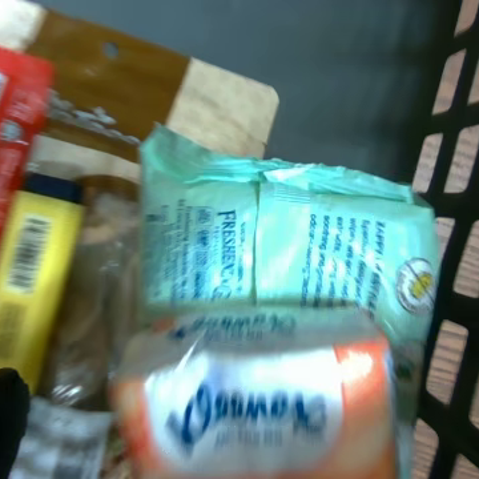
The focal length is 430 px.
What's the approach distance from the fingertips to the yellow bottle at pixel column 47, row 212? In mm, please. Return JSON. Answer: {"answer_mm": 81}
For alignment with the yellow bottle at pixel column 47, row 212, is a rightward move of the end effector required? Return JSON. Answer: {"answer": false}
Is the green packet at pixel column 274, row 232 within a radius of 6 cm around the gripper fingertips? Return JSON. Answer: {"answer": true}
